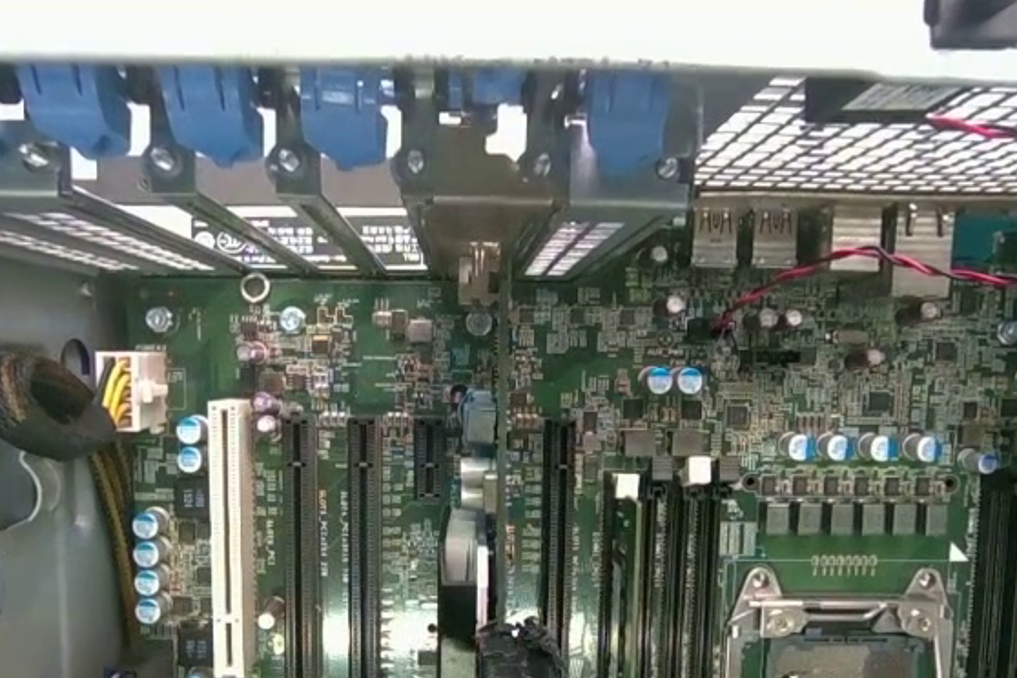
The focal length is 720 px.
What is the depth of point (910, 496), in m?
0.233
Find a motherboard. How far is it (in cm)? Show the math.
Location: (728, 505)
Endpoints: (135, 480), (975, 525)
Size in pixels = sqrt((975 - 135)^2 + (525 - 480)^2) = 841 px
Actual size: about 27.4 cm
Depth = focal length * actual size / size in pixels = 720 * 27.4 / 841 = 23.5 cm
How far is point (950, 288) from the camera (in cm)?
22.7
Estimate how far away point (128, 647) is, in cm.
23.1
